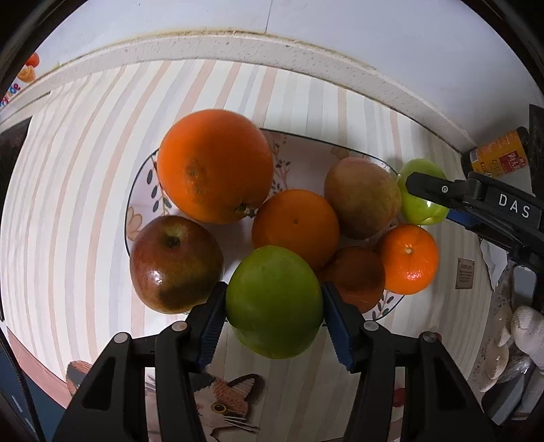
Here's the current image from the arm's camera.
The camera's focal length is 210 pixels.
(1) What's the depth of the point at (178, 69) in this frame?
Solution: The point at (178, 69) sits about 18.5 cm away.
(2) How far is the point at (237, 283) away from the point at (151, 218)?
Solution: About 10.6 cm apart.
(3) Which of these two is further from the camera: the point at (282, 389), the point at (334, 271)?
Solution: The point at (282, 389), it's more distant.
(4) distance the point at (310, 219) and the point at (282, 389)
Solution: Best guess: 17.2 cm.
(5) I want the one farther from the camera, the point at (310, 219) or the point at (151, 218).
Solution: The farther one is the point at (151, 218).
